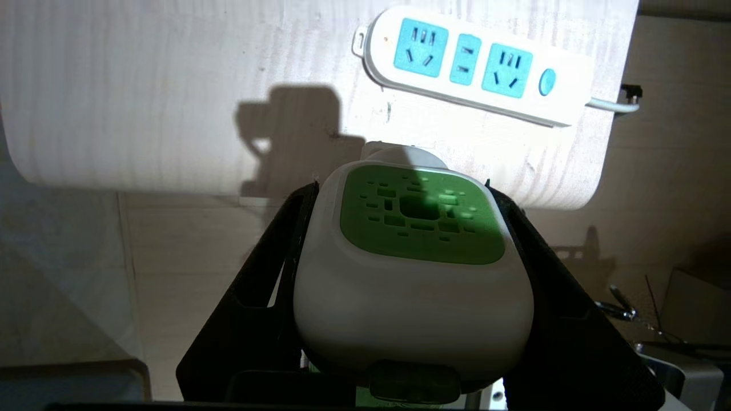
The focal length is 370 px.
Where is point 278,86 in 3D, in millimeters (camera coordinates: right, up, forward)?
(-65, 92, 271)

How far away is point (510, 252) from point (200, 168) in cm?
25.7

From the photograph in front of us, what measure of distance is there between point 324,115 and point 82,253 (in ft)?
3.59

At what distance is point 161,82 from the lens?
257 mm

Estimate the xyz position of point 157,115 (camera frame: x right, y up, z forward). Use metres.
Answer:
(-0.150, 0.069, 0.262)

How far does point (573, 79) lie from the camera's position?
27.1 cm

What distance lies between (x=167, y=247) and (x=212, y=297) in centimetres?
20.1

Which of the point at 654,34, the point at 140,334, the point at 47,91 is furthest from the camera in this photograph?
the point at 140,334

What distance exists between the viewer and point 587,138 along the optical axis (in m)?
0.31

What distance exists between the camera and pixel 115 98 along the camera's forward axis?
254 mm

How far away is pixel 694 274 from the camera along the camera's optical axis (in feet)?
4.12

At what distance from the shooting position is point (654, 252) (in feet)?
4.15

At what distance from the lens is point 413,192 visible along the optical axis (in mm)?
91

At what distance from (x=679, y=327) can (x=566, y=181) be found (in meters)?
1.40

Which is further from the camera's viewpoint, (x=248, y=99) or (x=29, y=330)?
(x=29, y=330)

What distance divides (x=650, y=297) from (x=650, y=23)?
36.92 inches

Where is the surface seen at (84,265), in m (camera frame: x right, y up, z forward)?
(-0.809, -0.154, 1.045)

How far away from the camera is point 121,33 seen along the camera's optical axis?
24.5 centimetres

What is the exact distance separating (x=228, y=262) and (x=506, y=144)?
974 millimetres

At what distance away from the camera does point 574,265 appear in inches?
48.92

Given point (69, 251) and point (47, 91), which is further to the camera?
point (69, 251)

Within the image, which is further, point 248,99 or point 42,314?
point 42,314

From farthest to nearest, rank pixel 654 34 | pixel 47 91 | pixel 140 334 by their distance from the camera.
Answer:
pixel 140 334
pixel 654 34
pixel 47 91
